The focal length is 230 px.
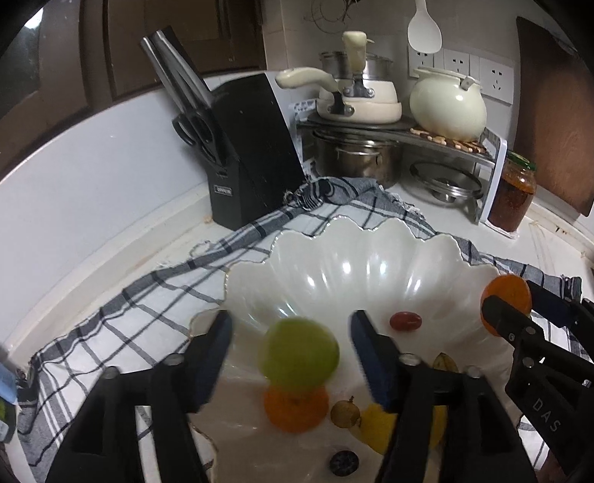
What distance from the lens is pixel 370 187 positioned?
403 mm

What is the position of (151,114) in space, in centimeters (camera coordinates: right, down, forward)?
(-21.7, -19.7, 26.6)

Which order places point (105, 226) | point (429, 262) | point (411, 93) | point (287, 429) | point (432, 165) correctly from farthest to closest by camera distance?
point (432, 165)
point (411, 93)
point (105, 226)
point (429, 262)
point (287, 429)

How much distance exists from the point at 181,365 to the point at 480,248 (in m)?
0.421

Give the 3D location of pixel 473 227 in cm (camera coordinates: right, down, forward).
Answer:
(32.7, -3.1, 34.4)

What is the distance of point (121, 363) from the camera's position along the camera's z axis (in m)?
0.187

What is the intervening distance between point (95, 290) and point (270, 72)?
0.540 meters

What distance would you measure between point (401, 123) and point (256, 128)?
281mm

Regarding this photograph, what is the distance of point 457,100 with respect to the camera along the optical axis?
0.272 metres

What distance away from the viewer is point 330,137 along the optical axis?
0.418m

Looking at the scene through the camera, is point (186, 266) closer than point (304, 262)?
No

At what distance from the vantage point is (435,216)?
374mm

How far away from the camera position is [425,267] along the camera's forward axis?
0.745 feet

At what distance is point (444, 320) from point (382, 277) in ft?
0.279

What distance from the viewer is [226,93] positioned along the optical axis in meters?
0.245

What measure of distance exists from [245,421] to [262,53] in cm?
66.0

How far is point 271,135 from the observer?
32.2 centimetres

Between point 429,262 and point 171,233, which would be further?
point 171,233

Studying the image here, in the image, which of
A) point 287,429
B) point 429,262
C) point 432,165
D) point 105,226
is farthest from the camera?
point 432,165

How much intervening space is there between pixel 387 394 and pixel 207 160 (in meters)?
0.348

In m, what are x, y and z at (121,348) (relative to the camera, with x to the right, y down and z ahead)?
(-0.213, 0.127, 0.202)

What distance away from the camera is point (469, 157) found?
0.951 ft

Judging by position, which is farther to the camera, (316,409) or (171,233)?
(171,233)
